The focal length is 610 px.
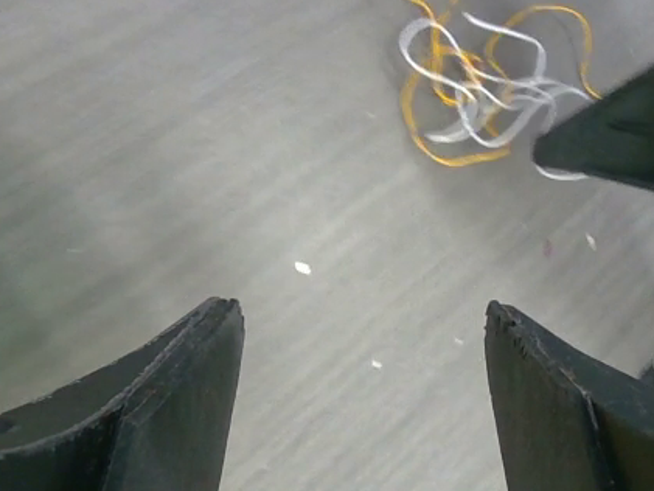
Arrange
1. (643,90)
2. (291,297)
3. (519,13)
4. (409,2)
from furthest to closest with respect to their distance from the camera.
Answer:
(519,13)
(409,2)
(291,297)
(643,90)

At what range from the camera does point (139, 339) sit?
257 millimetres

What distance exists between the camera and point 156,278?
26.0cm

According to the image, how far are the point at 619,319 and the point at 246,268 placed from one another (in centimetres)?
24.0

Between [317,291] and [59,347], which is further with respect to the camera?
[317,291]

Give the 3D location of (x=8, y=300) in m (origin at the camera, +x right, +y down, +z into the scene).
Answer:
(-0.120, 0.021, 0.239)

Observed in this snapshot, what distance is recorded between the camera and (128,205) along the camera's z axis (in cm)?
25.5

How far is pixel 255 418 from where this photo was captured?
0.28 metres

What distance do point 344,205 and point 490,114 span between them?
102 millimetres

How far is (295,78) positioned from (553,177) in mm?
163

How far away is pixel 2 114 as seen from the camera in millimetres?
237

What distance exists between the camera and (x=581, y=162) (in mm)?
257

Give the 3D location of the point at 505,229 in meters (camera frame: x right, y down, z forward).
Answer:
(0.099, -0.009, 0.332)

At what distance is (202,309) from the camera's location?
136mm

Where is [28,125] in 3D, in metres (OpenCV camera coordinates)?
(-0.113, -0.046, 0.240)

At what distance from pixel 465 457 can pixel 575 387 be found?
0.842 feet

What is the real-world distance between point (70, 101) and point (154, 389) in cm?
18.7

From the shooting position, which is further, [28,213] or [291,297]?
[291,297]

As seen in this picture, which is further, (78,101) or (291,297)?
(291,297)

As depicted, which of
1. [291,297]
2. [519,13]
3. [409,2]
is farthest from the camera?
[519,13]

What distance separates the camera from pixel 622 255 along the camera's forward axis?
368mm

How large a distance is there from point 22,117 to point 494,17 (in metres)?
0.24

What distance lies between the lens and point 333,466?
0.961 ft
